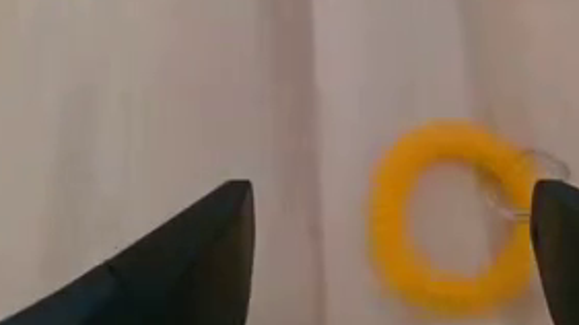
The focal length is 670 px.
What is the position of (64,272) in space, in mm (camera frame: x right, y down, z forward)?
(-59, 29, 185)

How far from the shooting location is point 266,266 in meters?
0.185

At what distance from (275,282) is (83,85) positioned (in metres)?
0.081

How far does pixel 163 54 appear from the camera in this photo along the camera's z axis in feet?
0.665

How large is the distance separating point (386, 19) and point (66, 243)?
0.114m

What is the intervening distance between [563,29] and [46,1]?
16.4cm

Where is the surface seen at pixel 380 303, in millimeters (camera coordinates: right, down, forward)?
(25, 37, 182)

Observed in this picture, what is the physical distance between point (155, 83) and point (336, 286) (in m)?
0.079

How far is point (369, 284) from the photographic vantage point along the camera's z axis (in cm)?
18.3

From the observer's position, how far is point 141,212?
0.189 meters

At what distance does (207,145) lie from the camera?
0.638 feet

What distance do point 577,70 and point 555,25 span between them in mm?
17

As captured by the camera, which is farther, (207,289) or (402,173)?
(402,173)

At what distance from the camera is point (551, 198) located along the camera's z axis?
9.8 cm

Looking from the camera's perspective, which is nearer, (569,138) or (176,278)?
(176,278)

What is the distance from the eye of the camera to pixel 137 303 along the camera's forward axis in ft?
0.224

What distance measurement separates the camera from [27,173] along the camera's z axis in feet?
0.631

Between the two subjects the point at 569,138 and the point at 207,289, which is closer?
the point at 207,289

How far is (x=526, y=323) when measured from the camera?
18.0cm

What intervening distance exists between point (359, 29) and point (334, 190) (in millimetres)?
52

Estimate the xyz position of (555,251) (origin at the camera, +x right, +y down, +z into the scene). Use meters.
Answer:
(0.039, 0.013, 0.096)
